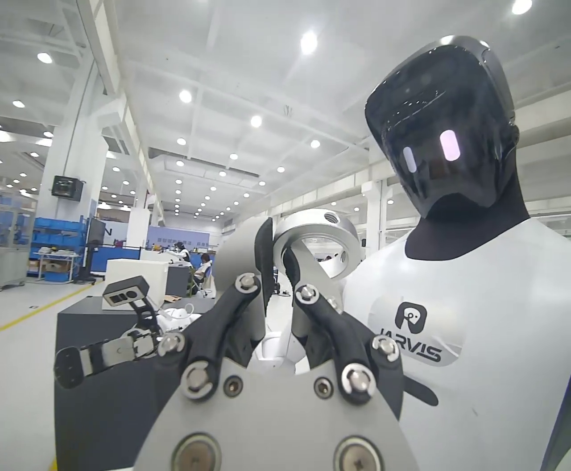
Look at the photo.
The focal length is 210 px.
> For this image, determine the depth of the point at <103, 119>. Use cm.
Approximately 477.8 cm.
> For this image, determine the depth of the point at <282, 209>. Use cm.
Approximately 897.2 cm.
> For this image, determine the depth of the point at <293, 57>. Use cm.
Approximately 414.6 cm.
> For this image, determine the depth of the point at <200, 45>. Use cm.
Approximately 404.8 cm.
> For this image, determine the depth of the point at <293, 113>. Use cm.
Approximately 540.8 cm.
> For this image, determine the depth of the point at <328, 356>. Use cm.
Approximately 7.4 cm.
